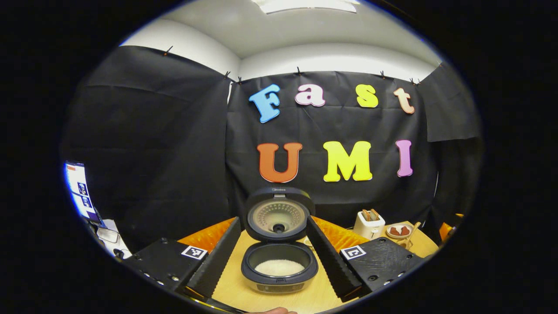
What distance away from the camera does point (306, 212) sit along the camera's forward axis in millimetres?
374

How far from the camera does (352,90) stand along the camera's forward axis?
0.818m

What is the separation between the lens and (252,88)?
1.011 m

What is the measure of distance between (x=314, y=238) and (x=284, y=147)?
841 millimetres

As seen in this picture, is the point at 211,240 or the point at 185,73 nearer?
the point at 211,240

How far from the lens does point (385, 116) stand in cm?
75.2

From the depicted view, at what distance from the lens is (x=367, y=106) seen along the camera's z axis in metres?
0.793

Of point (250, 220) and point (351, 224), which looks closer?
point (250, 220)

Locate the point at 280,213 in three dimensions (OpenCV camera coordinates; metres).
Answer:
(0.005, 0.188, 0.390)

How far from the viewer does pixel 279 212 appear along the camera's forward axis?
0.387m

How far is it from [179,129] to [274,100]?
0.709 meters

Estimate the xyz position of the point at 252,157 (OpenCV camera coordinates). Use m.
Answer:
(-0.188, -0.016, 0.967)

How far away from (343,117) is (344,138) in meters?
0.173

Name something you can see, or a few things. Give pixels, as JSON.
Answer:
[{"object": "dark round rice cooker", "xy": [279, 266]}]

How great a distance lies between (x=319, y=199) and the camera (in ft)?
2.807

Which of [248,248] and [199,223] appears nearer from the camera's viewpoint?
[248,248]

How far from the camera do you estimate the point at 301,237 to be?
400 mm

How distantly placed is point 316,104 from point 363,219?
872 mm
